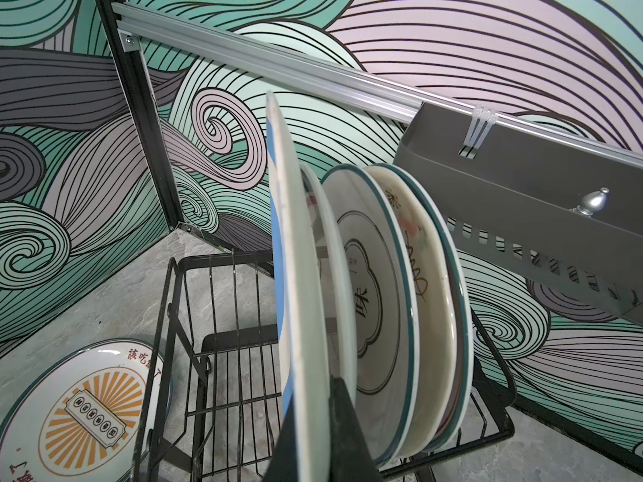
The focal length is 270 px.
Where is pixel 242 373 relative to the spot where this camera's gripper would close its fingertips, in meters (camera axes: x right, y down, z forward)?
(-0.122, 0.147, 0.334)

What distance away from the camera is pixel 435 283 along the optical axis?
13.6 centimetres

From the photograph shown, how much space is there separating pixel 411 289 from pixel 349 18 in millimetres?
311

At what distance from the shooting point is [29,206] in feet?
1.380

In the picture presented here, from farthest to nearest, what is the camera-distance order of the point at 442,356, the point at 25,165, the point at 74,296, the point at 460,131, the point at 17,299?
the point at 74,296 > the point at 17,299 > the point at 25,165 > the point at 460,131 > the point at 442,356

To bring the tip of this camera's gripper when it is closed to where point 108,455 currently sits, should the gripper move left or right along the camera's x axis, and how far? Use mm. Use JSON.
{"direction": "left", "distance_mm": 276}

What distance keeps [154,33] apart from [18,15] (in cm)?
14.9

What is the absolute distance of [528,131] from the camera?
0.259m

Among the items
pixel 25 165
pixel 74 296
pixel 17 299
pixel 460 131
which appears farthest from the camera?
pixel 74 296

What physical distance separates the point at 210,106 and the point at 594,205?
1.654 feet

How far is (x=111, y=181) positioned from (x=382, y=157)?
20.06 inches

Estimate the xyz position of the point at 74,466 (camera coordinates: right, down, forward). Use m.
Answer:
(-0.313, 0.267, 0.343)

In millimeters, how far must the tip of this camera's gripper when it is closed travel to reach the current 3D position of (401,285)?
63

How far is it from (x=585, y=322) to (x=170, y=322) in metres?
0.530

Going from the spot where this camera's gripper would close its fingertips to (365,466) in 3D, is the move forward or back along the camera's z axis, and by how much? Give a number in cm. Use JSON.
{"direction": "back", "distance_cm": 3.8}

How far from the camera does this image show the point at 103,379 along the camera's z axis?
41.0 cm

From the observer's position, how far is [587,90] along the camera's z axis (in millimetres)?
253

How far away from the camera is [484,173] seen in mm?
294

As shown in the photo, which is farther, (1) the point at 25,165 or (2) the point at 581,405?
(2) the point at 581,405

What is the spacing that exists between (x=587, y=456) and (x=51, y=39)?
3.244 ft

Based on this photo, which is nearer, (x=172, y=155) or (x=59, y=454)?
(x=59, y=454)

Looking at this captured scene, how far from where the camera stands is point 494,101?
0.289 m

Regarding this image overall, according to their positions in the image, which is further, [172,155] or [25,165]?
[172,155]

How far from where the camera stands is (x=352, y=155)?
1.304 ft

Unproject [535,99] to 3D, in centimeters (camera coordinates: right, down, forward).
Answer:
(21.5, -13.4, 27.3)

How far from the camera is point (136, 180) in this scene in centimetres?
56.3

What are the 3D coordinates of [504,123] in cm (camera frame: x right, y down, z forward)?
(17.8, -10.8, 26.4)
